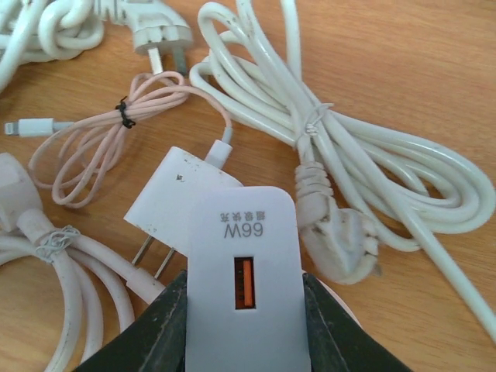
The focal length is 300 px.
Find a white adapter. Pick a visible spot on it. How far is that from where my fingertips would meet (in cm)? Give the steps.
Where the fingertips would meet: at (247, 291), depth ≈ 9.5 cm
White adapter: at (246, 319), depth ≈ 7.0 cm
Forward = object depth − fingertip depth = 7.0 − 9.5 = -2.5 cm
Right of the fingertips ≈ 0.0 cm
Down from the fingertips ≈ -0.2 cm
Distance = √(forward² + right² + down²) = √((-2.5)² + 0.0² + (-0.2)²) = 2.5 cm
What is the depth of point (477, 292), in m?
0.14
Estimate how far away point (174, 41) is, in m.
0.17
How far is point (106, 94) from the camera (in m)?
0.18
